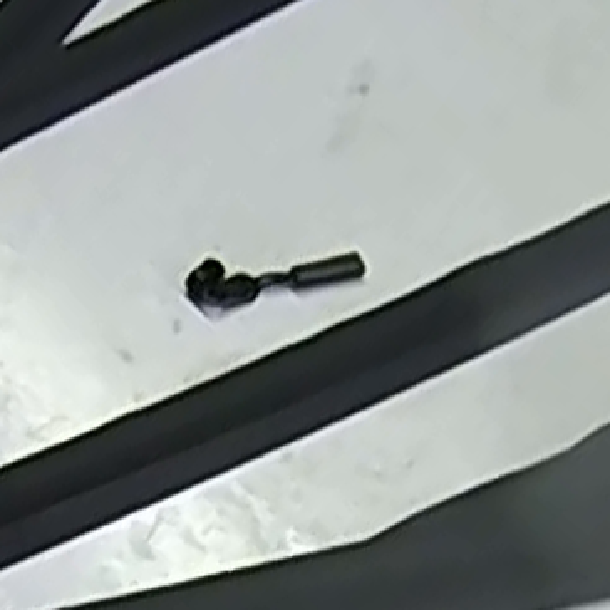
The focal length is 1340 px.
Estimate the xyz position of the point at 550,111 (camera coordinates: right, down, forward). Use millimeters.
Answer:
(88, -70, 496)

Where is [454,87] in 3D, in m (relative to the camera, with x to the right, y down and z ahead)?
(0.054, -0.079, 0.497)

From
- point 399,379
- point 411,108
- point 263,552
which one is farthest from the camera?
point 411,108

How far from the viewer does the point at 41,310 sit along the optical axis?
422 millimetres

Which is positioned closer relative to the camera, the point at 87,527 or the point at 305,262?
the point at 87,527

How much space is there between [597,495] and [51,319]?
0.578ft

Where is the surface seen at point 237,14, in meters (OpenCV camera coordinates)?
(-0.026, -0.110, 0.511)

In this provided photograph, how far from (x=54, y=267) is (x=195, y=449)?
81mm

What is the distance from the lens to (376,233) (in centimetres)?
45.5

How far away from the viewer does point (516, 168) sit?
1.571 feet

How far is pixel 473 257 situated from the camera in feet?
1.500

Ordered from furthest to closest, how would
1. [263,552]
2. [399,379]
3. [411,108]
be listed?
[411,108] → [399,379] → [263,552]

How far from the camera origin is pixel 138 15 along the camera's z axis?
0.504 metres

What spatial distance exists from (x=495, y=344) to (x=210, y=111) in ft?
0.432

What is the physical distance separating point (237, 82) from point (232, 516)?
0.173 m

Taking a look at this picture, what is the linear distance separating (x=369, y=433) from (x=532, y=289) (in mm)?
80

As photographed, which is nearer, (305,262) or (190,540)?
(190,540)

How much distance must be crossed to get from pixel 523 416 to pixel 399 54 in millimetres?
155

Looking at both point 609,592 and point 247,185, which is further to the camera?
point 247,185

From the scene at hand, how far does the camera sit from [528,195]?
1.550 ft

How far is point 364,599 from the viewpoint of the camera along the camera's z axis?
14.90 inches

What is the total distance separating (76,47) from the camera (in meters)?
0.490

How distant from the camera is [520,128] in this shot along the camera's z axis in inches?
19.29
